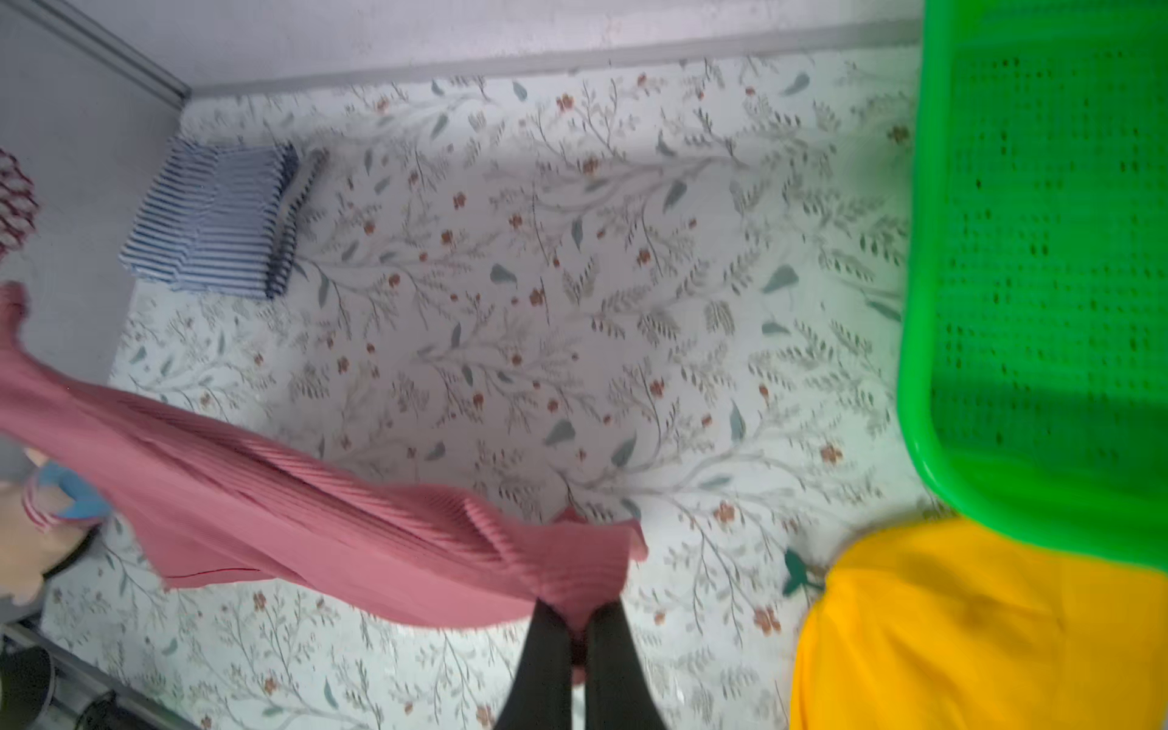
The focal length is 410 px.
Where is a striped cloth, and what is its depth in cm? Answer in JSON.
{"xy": [213, 236], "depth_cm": 49.5}
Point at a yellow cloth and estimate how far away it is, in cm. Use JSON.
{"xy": [963, 627], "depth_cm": 25.0}
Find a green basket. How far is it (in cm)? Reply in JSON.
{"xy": [1032, 406], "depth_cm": 28.2}
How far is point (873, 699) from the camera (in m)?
0.260
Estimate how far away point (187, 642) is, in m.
0.461
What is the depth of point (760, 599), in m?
0.313
